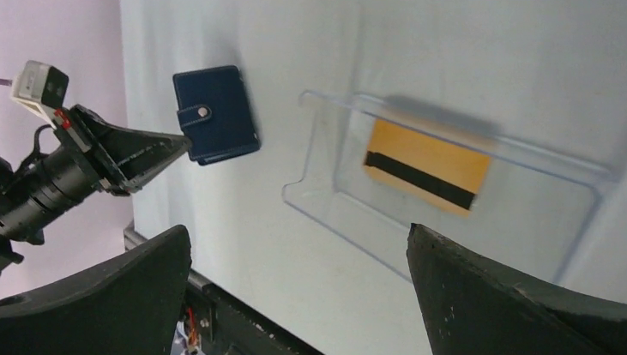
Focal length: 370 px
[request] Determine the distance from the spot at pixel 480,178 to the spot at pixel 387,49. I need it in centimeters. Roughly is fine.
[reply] 13 cm.
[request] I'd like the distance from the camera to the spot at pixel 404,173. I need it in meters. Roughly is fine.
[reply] 0.29 m.
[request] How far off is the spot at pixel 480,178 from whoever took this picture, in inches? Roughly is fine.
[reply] 10 in.
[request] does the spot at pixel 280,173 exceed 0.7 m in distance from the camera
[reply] Nope.
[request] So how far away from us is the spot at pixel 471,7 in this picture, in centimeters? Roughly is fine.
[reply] 25 cm.
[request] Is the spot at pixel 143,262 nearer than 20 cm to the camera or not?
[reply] Yep.
